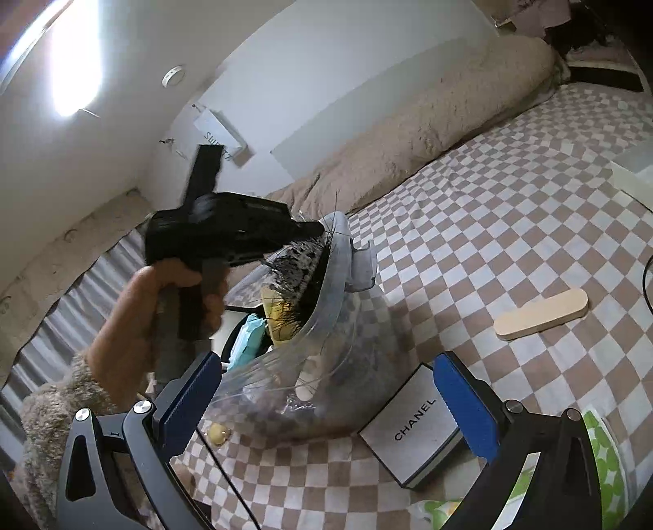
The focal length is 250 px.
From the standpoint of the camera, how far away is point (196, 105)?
940 millimetres

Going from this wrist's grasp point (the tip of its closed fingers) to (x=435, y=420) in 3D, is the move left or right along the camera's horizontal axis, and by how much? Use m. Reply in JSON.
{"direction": "right", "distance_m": 0.102}

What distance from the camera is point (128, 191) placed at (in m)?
1.188

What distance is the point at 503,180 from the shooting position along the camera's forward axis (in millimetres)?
442

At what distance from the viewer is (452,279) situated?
15.23 inches

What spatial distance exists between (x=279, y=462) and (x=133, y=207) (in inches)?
64.34

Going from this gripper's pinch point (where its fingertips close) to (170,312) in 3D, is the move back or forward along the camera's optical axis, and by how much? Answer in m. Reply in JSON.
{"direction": "forward", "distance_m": 0.026}

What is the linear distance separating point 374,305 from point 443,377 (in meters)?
0.232

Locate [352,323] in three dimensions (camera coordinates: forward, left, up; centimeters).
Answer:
(25.2, -2.4, -4.4)

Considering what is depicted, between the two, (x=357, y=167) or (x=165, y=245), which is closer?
(x=165, y=245)

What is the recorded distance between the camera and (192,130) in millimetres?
1031

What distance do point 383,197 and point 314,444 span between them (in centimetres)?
79.6

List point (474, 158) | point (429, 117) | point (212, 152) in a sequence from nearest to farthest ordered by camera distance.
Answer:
1. point (212, 152)
2. point (474, 158)
3. point (429, 117)

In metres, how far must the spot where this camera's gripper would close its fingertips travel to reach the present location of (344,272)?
0.110

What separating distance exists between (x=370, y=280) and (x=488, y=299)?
0.652 ft

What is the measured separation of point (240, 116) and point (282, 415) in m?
1.269

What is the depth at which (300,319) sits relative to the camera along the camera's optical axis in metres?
0.286

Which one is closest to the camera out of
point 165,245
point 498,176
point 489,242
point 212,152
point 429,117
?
point 165,245

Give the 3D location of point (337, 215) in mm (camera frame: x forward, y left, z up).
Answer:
(341, -13, 89)

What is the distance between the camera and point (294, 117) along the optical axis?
3.296ft

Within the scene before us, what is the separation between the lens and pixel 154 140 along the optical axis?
3.303ft

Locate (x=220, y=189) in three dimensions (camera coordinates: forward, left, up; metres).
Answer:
(1.247, 0.599, 0.503)

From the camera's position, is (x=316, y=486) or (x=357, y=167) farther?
(x=357, y=167)

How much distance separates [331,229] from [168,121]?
1327 mm

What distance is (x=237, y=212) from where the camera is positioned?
0.168 meters

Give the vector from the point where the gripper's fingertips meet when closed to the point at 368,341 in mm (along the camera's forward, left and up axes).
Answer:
(130, -41, -29)
